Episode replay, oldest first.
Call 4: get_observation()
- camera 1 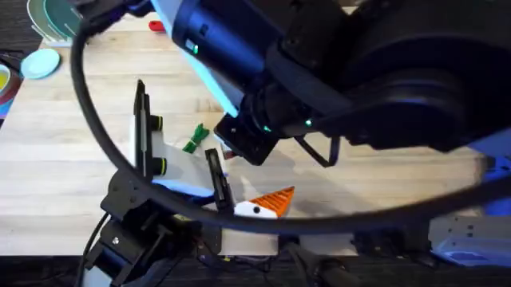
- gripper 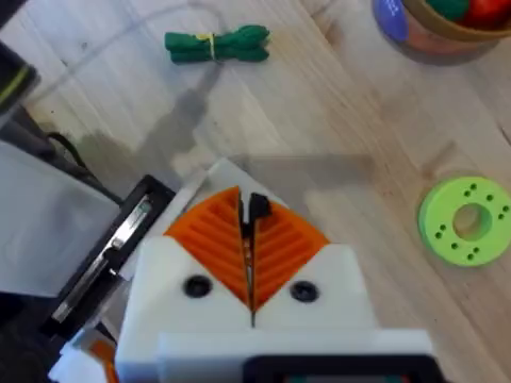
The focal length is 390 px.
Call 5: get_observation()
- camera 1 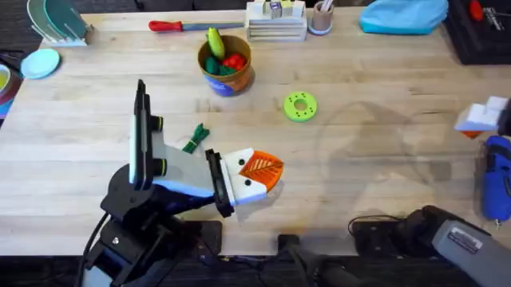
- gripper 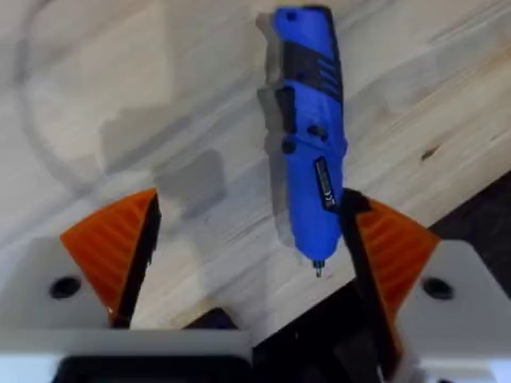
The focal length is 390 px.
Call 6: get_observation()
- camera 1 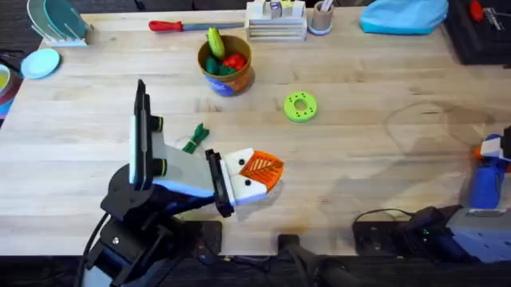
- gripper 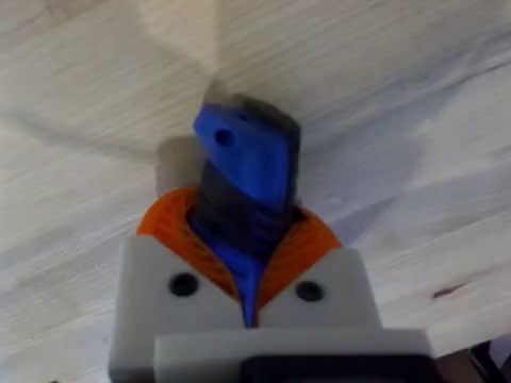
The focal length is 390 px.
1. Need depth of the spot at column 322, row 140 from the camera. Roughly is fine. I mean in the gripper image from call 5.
It's about 29 centimeters away.
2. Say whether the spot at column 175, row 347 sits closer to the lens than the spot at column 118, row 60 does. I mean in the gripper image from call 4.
Yes.
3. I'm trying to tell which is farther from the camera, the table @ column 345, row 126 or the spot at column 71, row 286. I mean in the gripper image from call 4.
The table @ column 345, row 126 lies farther out.
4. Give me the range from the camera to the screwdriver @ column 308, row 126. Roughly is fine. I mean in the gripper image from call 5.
Maybe 29 centimeters.
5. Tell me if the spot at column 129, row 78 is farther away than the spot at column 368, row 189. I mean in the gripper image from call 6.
No.
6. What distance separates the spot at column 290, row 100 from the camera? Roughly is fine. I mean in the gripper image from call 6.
17 centimeters.
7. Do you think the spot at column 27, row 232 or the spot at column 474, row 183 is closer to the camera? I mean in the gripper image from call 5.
I'd say the spot at column 27, row 232.
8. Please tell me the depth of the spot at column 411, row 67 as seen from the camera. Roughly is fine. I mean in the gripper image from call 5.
It's roughly 34 centimeters from the lens.
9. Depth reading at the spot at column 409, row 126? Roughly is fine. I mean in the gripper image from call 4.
39 centimeters.
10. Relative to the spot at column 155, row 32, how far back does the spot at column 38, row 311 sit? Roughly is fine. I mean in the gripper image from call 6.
Around 7 centimeters deeper.
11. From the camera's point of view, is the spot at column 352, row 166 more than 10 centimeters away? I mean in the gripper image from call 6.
Yes.
